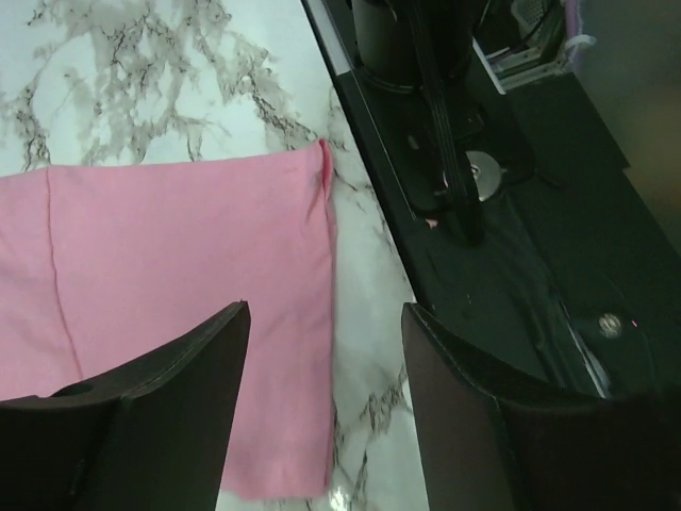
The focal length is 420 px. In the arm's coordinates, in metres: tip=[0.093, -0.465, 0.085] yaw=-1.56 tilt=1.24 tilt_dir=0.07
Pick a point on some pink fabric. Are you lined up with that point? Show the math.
Pink fabric: at (121, 256)
Where the gripper would land if lowered vertically: (350, 343)
Gap right in the image ≈ -0.133 m
Gap up in the image ≈ 0.052 m
Image right, in the arm's axes = (cos(yaw), sin(yaw)) = (cos(-1.56), sin(-1.56)) = (0.011, -1.000)
Image up, in the arm's axes = (-sin(yaw), cos(yaw)) = (1.000, 0.011)
Move = gap right × image right + gap up × image up = -0.133 × (0.011, -1.000) + 0.052 × (1.000, 0.011) = (0.051, 0.134) m
Goal = tip + move = (0.093, -0.465) + (0.051, 0.134) = (0.144, -0.331) m
Distance to move = √(0.051² + 0.134²) = 0.143 m
Lined up (within 0.02 m)? 0.143 ≥ 0.02, so no
